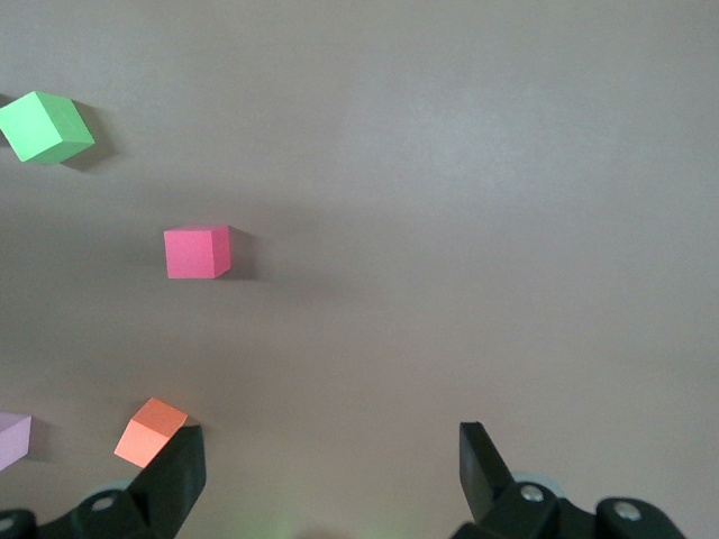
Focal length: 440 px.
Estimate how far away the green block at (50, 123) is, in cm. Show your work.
Real span ≈ 8.4 cm
Endpoints: (11, 146), (75, 110)
Apparent span = sqrt((75 - 11)^2 + (146 - 110)^2) = 73 px
Distance from the camera = focal length * real span / apparent span = 440 * 8.4 / 73 = 50.6 cm
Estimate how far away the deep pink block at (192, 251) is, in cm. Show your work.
Real span ≈ 7.8 cm
Endpoints: (167, 253), (230, 250)
Apparent span = sqrt((230 - 167)^2 + (253 - 250)^2) = 63 px
Distance from the camera = focal length * real span / apparent span = 440 * 7.8 / 63 = 54.5 cm
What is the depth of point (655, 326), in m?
0.582
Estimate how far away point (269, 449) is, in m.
0.656
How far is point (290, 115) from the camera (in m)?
0.543
